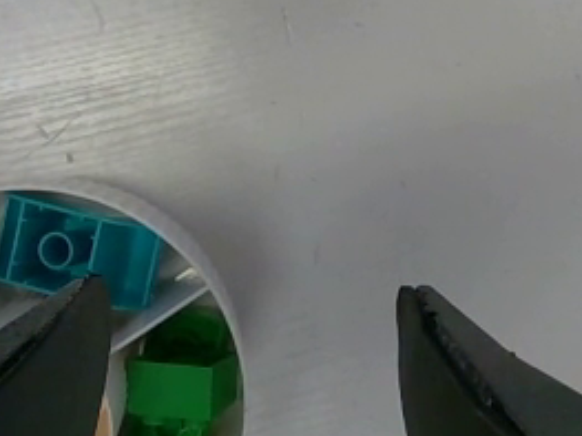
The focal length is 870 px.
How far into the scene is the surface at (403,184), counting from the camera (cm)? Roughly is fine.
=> I'd say 39 cm.
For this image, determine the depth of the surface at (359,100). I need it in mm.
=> About 382 mm.
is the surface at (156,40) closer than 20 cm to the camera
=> No
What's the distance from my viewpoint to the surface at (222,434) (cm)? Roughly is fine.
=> Its depth is about 33 cm.
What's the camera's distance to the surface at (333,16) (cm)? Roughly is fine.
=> Maybe 38 cm.
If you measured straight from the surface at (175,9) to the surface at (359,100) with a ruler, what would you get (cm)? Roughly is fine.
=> About 9 cm apart.
